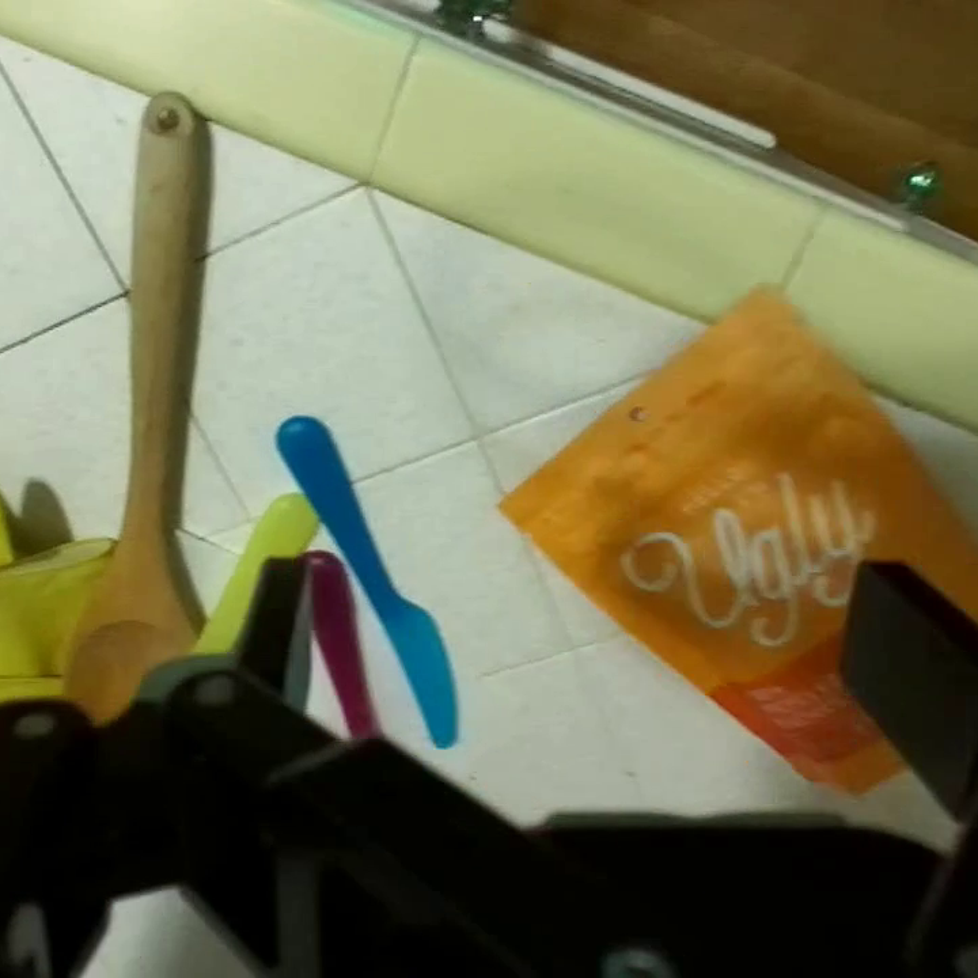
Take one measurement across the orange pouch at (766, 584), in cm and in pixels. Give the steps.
Physical size: about 12.5 cm
Edges: (670, 665), (918, 457)
Size in pixels = sqrt((918 - 670)^2 + (665 - 457)^2) = 324 px
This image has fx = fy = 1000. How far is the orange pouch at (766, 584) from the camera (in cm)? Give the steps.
Distance = focal length * physical size / size in pixels = 1000 * 12.5 / 324 = 38.6 cm
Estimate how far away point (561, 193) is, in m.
0.360
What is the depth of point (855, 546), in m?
0.377
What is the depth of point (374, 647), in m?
0.457
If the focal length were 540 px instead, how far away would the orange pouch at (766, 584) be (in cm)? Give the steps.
Distance = focal length * physical size / size in pixels = 540 * 12.5 / 324 = 20.8 cm
